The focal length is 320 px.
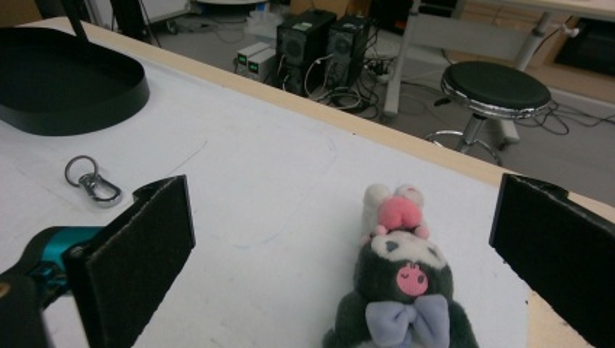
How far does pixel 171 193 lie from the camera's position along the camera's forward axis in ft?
0.26

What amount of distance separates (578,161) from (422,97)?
0.80 meters

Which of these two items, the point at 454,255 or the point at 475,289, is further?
the point at 454,255

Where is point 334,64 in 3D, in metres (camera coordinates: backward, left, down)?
(-1.702, -0.143, -0.589)

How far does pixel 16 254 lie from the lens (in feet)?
0.77

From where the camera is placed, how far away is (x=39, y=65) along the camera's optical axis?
0.45 metres

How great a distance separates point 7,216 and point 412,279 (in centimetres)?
31.8

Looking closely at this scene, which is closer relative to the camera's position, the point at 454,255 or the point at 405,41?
the point at 454,255

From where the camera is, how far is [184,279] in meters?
0.23

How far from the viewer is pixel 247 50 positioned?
1765 millimetres

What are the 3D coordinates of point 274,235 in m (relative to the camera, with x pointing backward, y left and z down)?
(-0.265, 0.028, 0.052)

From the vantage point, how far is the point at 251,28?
2.45 meters

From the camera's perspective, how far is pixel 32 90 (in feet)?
1.31

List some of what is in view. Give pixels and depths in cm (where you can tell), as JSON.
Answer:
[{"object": "black oval tray", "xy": [63, 80], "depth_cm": 42.4}, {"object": "small plush toy", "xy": [402, 289], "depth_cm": 18.6}, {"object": "metal key ring clasp", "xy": [92, 181]}]

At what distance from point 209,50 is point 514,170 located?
195.3cm

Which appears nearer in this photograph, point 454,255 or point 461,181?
point 454,255

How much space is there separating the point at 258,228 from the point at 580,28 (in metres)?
2.38

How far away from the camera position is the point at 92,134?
0.35m
